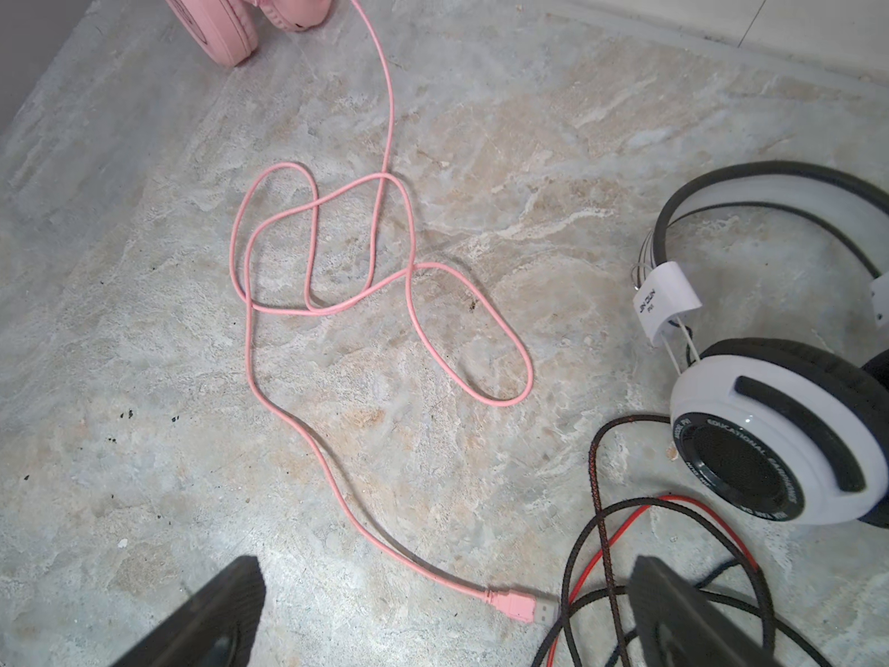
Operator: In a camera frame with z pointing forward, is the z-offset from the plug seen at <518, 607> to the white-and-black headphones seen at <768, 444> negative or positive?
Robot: negative
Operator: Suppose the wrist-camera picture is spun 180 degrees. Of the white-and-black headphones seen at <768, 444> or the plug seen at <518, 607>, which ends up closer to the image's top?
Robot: the plug
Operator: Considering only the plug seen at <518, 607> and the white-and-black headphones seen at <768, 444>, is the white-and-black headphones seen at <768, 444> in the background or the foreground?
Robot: the foreground
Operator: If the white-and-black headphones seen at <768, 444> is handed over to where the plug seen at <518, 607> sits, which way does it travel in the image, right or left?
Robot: left
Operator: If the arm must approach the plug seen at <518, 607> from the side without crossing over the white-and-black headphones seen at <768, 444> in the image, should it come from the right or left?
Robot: left
